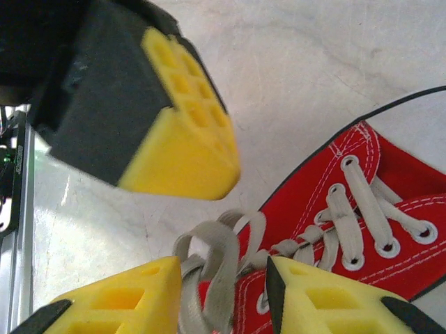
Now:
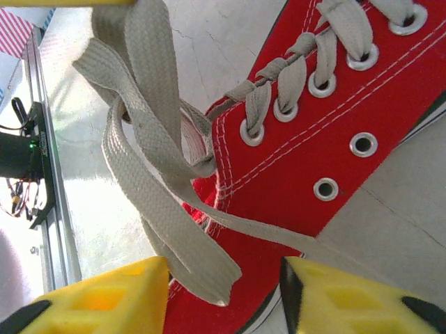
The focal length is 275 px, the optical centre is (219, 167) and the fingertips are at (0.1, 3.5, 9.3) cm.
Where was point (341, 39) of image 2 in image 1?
[341, 243]
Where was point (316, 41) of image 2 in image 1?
[324, 240]
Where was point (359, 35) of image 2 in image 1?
[354, 245]
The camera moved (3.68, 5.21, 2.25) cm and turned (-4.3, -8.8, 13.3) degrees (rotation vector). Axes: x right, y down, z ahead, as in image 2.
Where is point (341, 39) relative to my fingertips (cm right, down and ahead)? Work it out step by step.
Same point in image 1: (341, 243)
Lens distortion: small
Without the rotation = (341, 243) rotated by (4.3, 8.8, -13.3) degrees = (407, 190)
Disparity in y = 190 − 39 = 151 px
Pixels from centre = 190 − 167 = 23 px
Depth = (focal length × move down − pixels from centre × move ahead) / disparity = (275 × 5.21 − 23 × 2.25) / 151 = (1432.75 − 51.75) / 151 = 1381 / 151 = 9.1 cm
Right of the camera = (x − centre x) × depth / focal length = (341 − 219) × 9.1 / 275 = 4.0 cm
Down from the camera = (y − centre y) × depth / focal length = (39 − 167) × 9.1 / 275 = -4.2 cm
Offset = (right, down, depth) − fingertips = (4.0, -4.2, 9.1) − (0.1, 3.5, 9.3) = (3.9, -7.7, -0.2) cm
Would closing now pinch that exact spot? no
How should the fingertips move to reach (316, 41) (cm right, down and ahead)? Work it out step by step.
Same point in image 1: (324, 240)
Lens distortion: small
Without the rotation = (324, 240) rotated by (4.3, 8.8, -13.3) degrees = (387, 191)
Disparity in y = 191 − 41 = 150 px
Pixels from centre = 191 − 167 = 24 px
Depth = (focal length × move down − pixels from centre × move ahead) / disparity = (275 × 5.21 − 24 × 2.25) / 150 = (1432.75 − 54) / 150 = 1378.75 / 150 = 9.2 cm
Right of the camera = (x − centre x) × depth / focal length = (316 − 219) × 9.2 / 275 = 3.2 cm
Down from the camera = (y − centre y) × depth / focal length = (41 − 167) × 9.2 / 275 = -4.2 cm
Offset = (right, down, depth) − fingertips = (3.2, -4.2, 9.2) − (0.1, 3.5, 9.3) = (3.1, -7.7, -0.1) cm
Would closing now pinch that exact spot? no
